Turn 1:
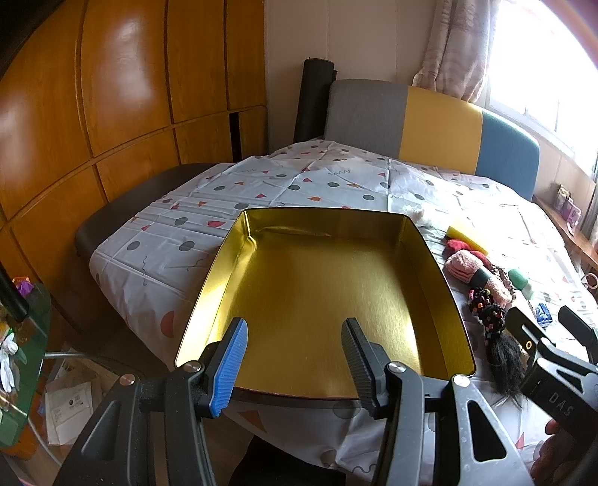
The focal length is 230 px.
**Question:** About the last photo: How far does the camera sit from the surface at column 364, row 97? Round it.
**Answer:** 85 centimetres

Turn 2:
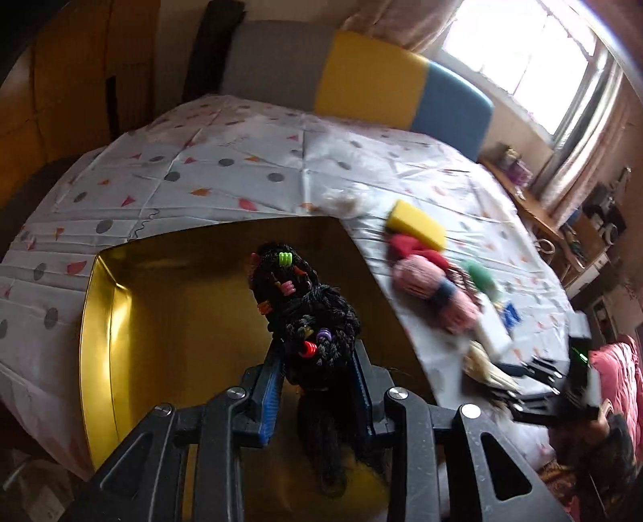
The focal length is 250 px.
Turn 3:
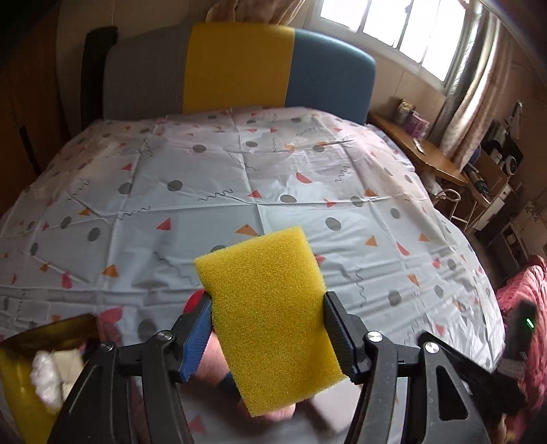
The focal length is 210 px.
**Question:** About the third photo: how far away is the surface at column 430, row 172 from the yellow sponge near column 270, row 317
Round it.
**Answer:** 98 centimetres

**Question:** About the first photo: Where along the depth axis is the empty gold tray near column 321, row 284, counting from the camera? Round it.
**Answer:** 30 centimetres

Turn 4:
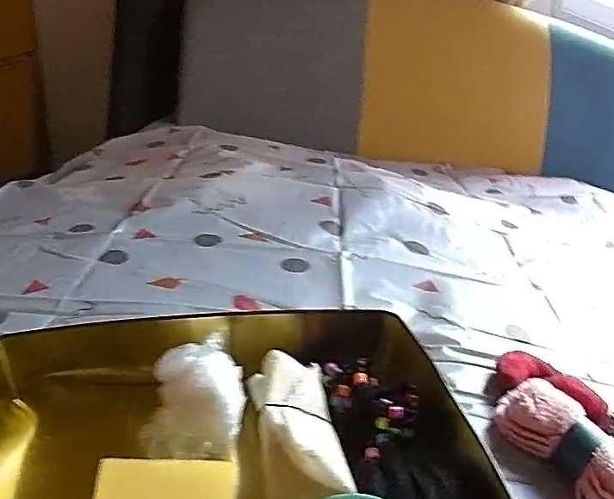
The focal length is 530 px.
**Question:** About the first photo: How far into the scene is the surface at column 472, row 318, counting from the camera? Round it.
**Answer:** 25 centimetres

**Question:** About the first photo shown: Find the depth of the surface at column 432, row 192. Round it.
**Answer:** 57 centimetres

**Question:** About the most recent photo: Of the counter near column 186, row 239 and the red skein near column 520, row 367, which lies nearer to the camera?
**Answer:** The red skein

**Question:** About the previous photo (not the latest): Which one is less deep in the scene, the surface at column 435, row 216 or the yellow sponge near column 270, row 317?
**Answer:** The yellow sponge near column 270, row 317

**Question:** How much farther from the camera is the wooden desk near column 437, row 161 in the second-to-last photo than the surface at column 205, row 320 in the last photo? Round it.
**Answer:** 43 centimetres

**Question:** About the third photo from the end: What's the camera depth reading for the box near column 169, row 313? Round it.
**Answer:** 22 centimetres

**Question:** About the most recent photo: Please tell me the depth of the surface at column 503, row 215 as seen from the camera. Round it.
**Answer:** 80 centimetres

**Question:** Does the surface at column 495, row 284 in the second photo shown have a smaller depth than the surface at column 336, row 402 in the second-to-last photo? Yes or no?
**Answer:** No

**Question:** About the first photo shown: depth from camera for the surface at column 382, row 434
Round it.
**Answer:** 16 centimetres

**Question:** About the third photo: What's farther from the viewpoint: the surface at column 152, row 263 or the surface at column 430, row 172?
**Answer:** The surface at column 430, row 172

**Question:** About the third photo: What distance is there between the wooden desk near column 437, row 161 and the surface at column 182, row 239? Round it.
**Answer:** 117 centimetres

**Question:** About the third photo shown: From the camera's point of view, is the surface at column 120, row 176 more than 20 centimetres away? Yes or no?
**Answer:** Yes

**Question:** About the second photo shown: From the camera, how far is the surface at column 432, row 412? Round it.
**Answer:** 7 centimetres

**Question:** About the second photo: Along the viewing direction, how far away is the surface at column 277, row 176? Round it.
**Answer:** 39 centimetres

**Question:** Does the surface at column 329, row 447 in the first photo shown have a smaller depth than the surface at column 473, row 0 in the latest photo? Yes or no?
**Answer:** Yes

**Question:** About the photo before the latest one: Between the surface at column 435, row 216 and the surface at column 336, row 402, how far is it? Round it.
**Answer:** 52 centimetres

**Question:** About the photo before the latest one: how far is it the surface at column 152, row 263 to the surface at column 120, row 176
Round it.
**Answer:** 23 centimetres

